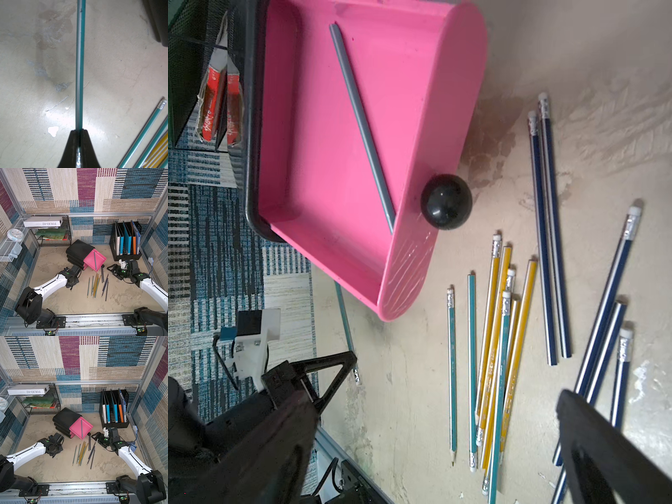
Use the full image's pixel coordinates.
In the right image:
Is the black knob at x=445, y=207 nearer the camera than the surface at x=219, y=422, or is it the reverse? black knob at x=445, y=207
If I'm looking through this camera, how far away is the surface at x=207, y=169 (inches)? 28.3
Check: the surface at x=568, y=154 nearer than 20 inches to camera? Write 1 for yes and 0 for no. 1
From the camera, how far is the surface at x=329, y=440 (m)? 0.683
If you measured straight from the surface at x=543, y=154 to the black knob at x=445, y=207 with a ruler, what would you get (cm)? 11.4
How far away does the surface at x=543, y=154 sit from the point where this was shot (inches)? 8.7
